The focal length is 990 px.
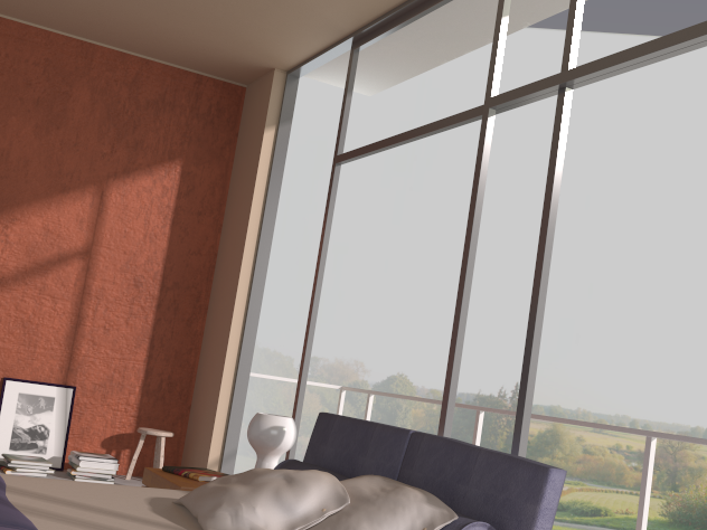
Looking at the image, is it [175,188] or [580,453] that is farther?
[580,453]

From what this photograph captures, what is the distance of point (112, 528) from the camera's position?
2954mm

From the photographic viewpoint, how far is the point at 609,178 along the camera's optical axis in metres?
23.0

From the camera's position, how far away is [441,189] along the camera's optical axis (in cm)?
2391

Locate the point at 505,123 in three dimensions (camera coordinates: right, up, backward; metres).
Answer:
(3.66, 3.42, -23.81)

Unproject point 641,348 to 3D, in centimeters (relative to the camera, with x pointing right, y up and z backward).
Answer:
(654, -189, -2223)

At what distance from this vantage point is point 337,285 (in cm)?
2416

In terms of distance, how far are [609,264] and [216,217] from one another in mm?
16952

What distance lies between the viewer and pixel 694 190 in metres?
22.5

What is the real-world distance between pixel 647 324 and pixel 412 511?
66.9 feet

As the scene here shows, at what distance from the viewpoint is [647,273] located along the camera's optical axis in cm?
2245

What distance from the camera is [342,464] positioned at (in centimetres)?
395

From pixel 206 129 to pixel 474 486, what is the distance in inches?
184

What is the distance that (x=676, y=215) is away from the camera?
886 inches

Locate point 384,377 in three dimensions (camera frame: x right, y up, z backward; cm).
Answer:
(73, -267, -2353)

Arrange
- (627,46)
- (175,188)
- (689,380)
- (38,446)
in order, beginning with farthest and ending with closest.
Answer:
(627,46) → (689,380) → (175,188) → (38,446)

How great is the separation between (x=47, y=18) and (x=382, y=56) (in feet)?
7.28

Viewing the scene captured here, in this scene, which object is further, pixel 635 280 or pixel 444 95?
pixel 444 95

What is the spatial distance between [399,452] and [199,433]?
11.3ft

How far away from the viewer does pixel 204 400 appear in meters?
6.82

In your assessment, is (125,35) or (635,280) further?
(635,280)

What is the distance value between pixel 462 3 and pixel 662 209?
1857 centimetres

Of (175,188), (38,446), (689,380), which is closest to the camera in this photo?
(38,446)
